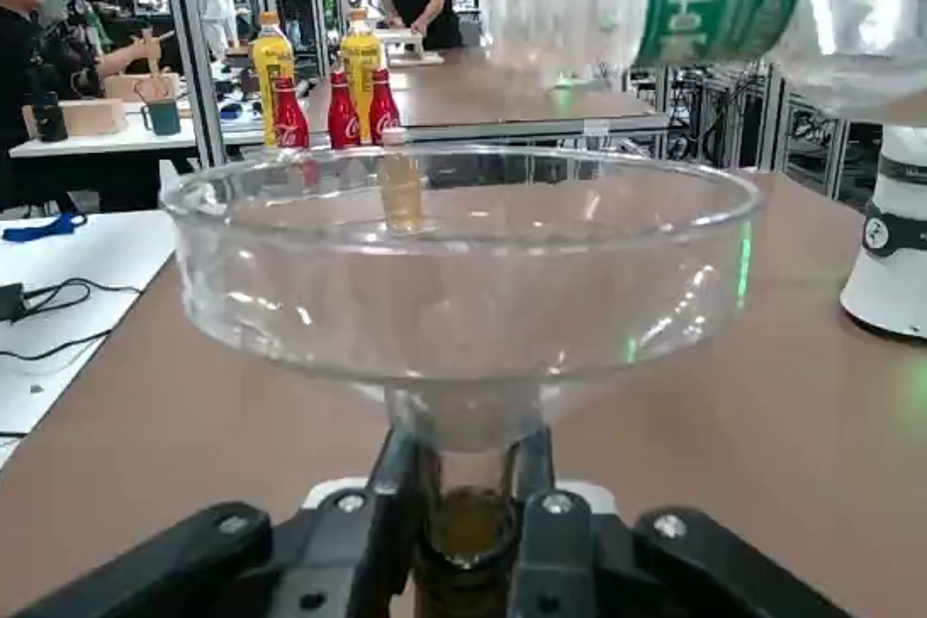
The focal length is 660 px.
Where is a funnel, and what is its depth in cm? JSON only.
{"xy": [472, 287], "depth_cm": 10.1}
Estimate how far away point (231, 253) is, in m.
0.106
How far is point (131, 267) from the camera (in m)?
1.040
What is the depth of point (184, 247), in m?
0.114
